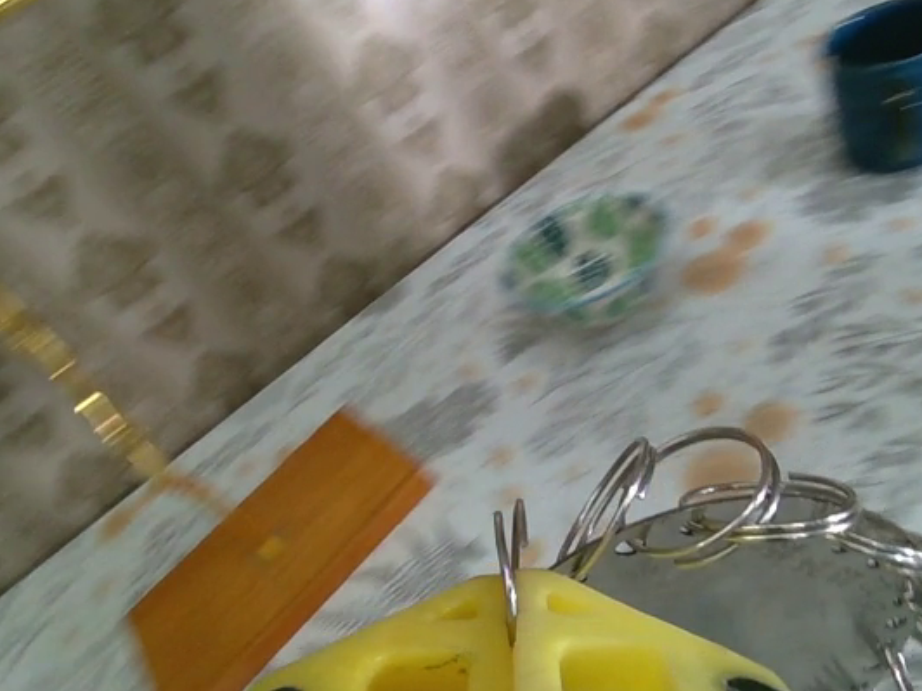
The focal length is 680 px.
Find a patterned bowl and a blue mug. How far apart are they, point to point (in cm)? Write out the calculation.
Patterned bowl: pixel (583, 267), depth ~ 52.2 cm
Blue mug: pixel (898, 73), depth ~ 40.7 cm
Difference in the image plane ~ 20.7 cm
Depth difference = 52.2 - 40.7 = 11.5 cm
Total distance = sqrt(difference in the image plane**2 + depth difference**2) = sqrt(20.7**2 + 11.5**2) = 23.7 cm
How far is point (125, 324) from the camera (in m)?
0.564
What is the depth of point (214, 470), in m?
0.577
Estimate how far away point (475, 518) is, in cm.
41.8
